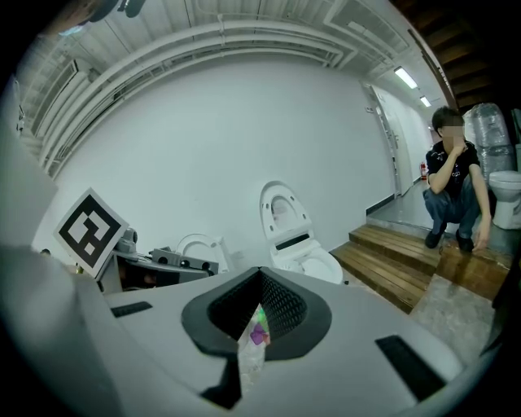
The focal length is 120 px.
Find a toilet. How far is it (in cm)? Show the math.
Position in the image: (303, 254)
Edge pixels: (269, 254), (312, 228)
Apparent size = sqrt((312 - 269)^2 + (254 - 228)^2) = 50 px
Real size: about 40.8 cm
Distance from the camera = focal length * real size / apparent size = 120 * 40.8 / 50 = 97.9 cm
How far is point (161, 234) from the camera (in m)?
0.976
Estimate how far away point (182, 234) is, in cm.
101.4
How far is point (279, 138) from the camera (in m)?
1.090
